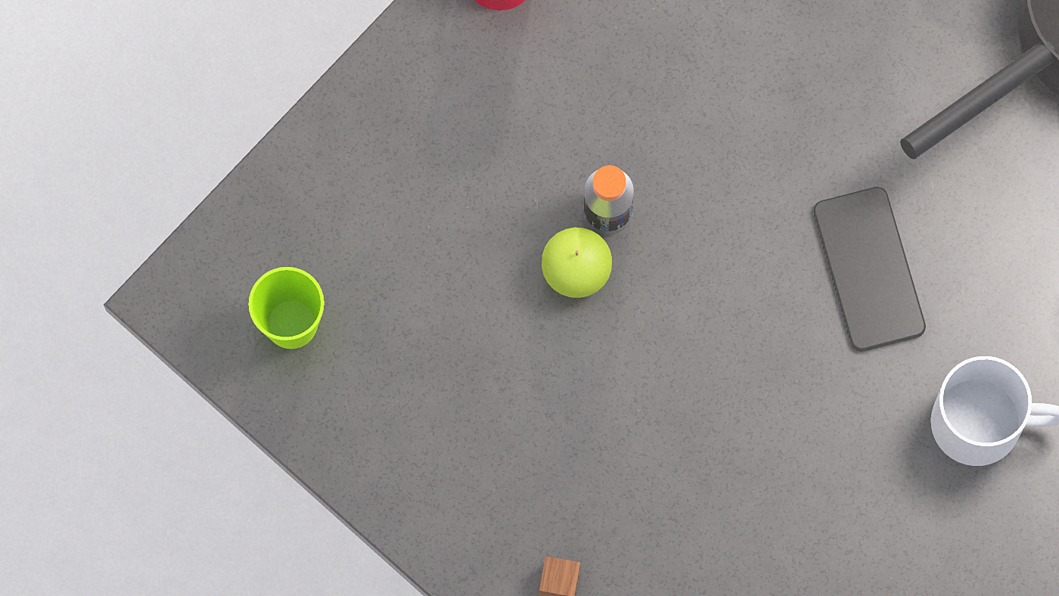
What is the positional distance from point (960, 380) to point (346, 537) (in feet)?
3.274

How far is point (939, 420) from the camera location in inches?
147.82

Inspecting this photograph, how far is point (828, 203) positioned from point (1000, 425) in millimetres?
259

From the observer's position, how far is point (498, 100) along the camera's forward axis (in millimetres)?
3893

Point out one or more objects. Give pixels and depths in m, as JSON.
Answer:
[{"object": "mug", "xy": [985, 411], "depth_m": 3.816}, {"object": "cup", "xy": [287, 306], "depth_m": 3.842}]

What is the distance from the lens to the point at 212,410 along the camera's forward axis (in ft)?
15.166

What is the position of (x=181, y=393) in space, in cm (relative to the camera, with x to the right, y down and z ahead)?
(-38.6, 10.6, 462.7)

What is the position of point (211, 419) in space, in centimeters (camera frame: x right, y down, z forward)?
(-35.2, 13.4, 462.0)

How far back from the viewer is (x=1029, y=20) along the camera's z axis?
3.823 m

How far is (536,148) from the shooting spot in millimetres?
3881

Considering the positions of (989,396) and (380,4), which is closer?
(989,396)

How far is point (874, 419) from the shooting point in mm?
3818

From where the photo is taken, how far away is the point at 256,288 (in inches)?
148.51

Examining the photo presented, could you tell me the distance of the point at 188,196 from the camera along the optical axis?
4681 millimetres

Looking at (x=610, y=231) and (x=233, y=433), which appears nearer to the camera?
(x=610, y=231)

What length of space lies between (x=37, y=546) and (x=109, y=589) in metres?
0.094

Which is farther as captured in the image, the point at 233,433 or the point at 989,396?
the point at 233,433

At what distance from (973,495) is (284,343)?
0.642 meters
